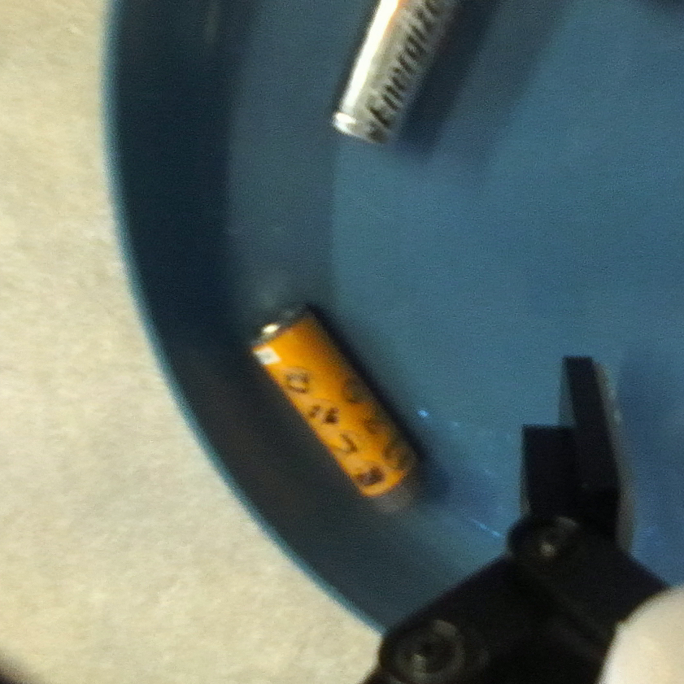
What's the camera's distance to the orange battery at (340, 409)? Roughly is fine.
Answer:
18 cm
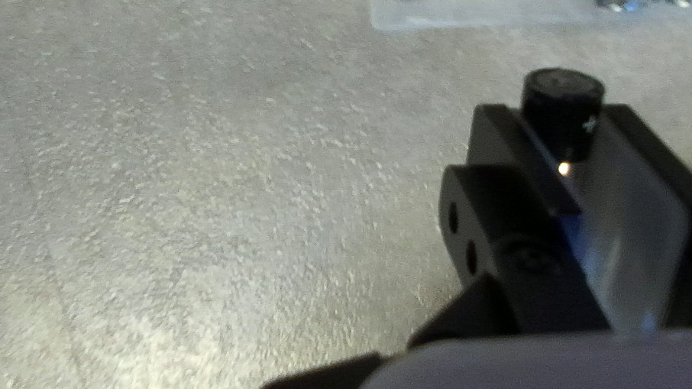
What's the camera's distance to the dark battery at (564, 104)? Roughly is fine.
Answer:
15 cm
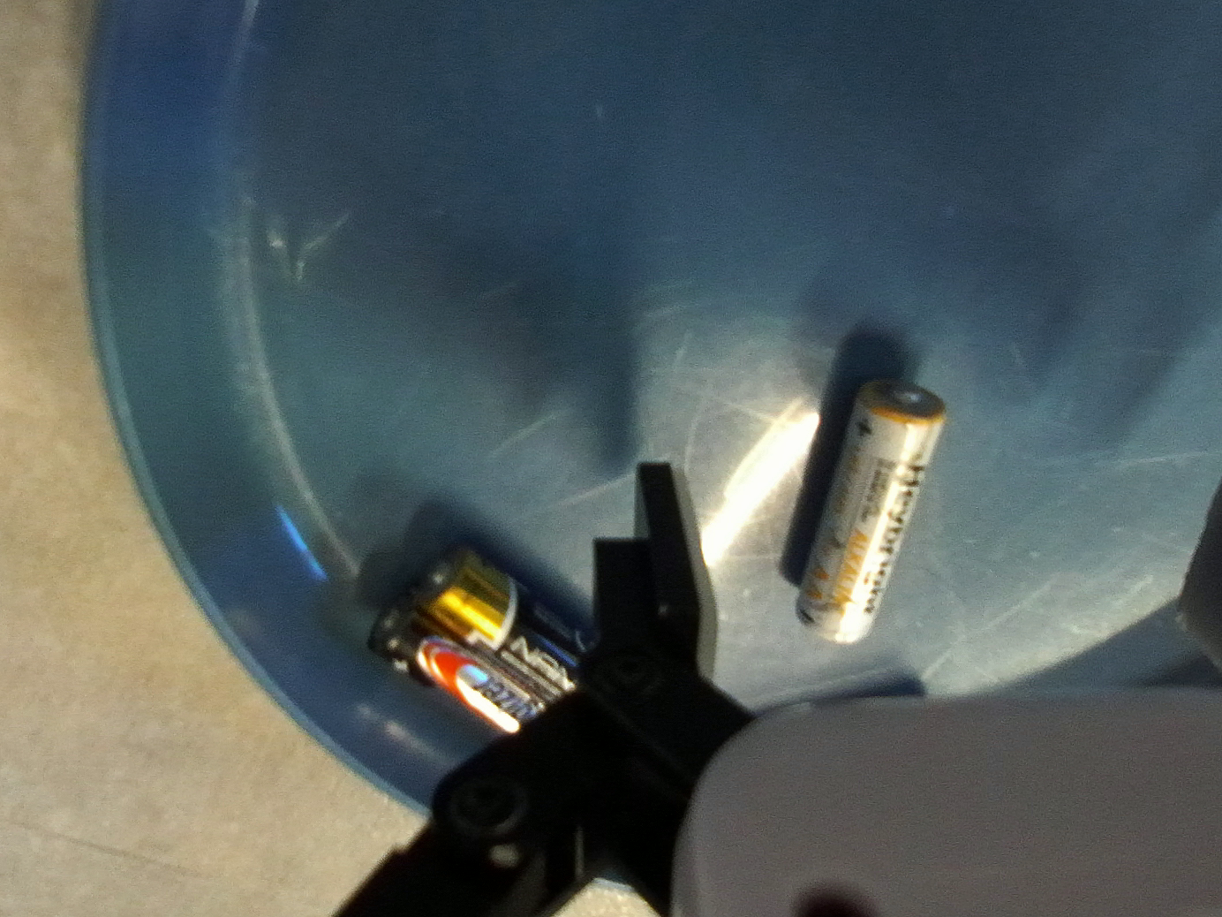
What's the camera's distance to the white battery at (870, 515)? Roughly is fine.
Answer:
16 cm
